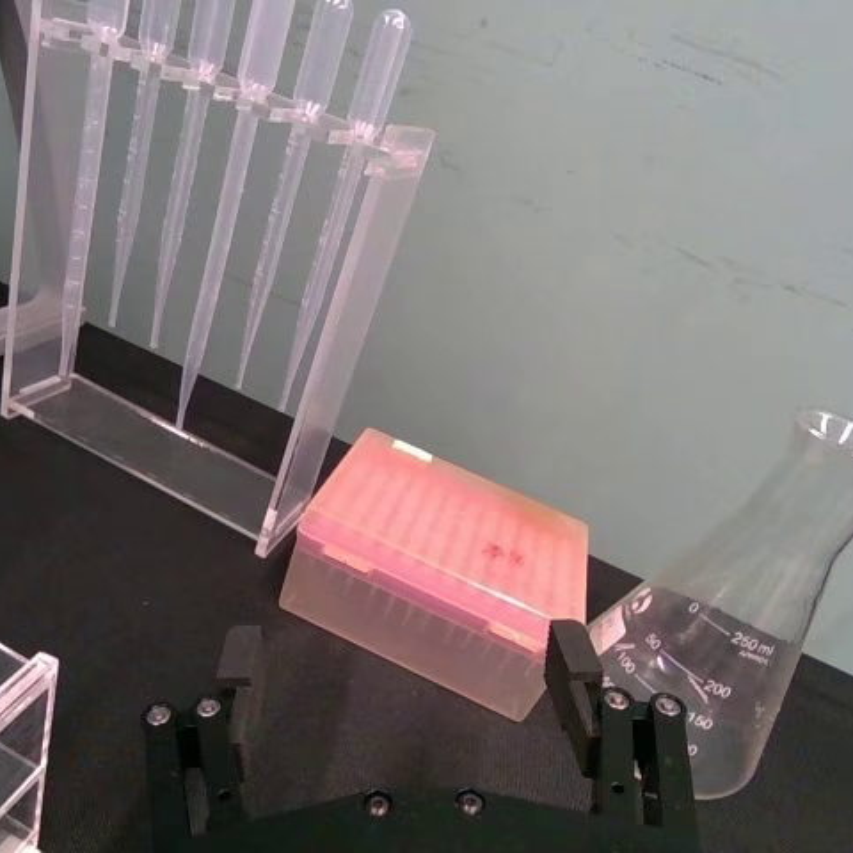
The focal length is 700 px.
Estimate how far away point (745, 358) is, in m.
0.591
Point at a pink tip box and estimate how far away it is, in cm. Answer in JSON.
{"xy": [427, 564], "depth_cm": 26.3}
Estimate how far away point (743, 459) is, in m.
0.623
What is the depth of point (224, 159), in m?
0.668
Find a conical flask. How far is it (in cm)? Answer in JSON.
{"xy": [711, 635], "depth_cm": 25.0}
